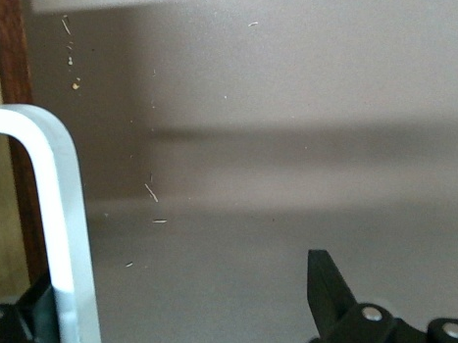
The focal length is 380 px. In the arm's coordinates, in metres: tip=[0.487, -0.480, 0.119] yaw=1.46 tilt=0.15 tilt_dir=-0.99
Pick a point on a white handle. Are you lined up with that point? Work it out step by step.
White handle: at (61, 220)
Going straight down, the gripper lands at: (226, 165)
Error right in the picture ≈ -0.031 m
Error up in the picture ≈ 0.040 m (measured parallel to the ground, though from here the point appears below the landing spot)
Picture right, in the arm's axes = (cos(yaw), sin(yaw)) = (cos(1.46), sin(1.46)) = (0.111, 0.994)
Picture up, in the arm's axes = (-sin(yaw), cos(yaw)) = (-0.994, 0.111)
Move = error right × picture right + error up × picture up = -0.031 × (0.111, 0.994) + 0.040 × (-0.994, 0.111) = (-0.043, -0.026) m
Goal = tip + move = (0.487, -0.480) + (-0.043, -0.026) = (0.444, -0.506) m
Length of the move = √((-0.043)² + (-0.026)²) = 0.050 m
Lined up (within 0.02 m)? 0.050 ≥ 0.02, so no
